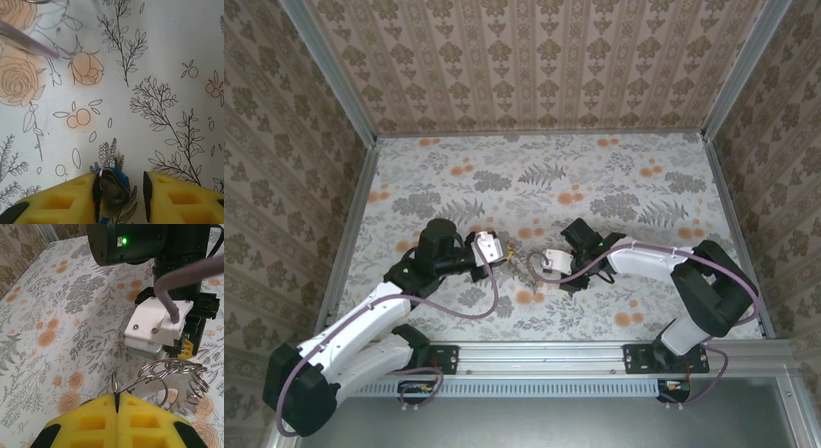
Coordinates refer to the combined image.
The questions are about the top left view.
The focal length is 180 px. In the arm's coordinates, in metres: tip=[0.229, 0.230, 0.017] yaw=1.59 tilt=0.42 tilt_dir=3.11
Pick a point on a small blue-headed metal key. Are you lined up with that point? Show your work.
Small blue-headed metal key: at (111, 186)
Spot straight below the gripper: (121, 177)
Gap right in the picture ~ -0.005 m
Gap up in the picture ~ -0.006 m
Picture right, in the arm's axes = (cos(yaw), sin(yaw)) = (cos(1.59), sin(1.59)) = (-0.019, 1.000)
Picture up, in the arm's axes = (-sin(yaw), cos(yaw)) = (-1.000, -0.019)
Move = gap right * picture right + gap up * picture up = -0.005 * (-0.019, 1.000) + (-0.006) * (-1.000, -0.019) = (0.006, -0.005) m
Target = tip + move = (0.229, 0.230) + (0.006, -0.005) = (0.235, 0.225) m
Length of the move = sqrt(0.006**2 + (-0.005)**2) = 0.008 m
Lined up (within 0.02 m)? 0.008 < 0.02, so yes
